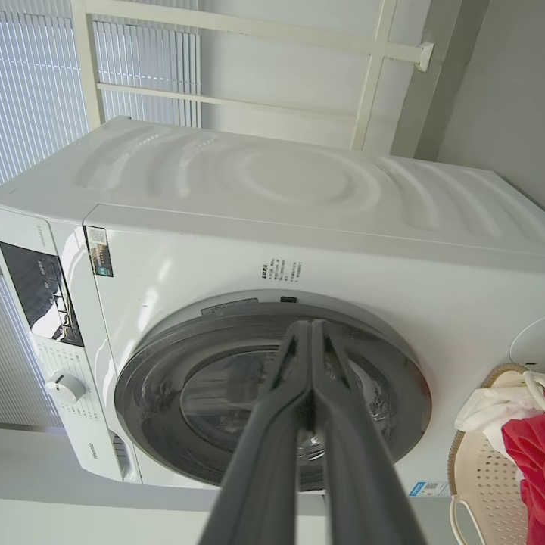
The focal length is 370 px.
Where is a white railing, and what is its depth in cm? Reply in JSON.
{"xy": [375, 46], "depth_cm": 104.1}
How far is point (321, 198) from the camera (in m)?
0.542
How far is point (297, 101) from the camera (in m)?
1.183
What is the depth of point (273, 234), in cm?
44.5
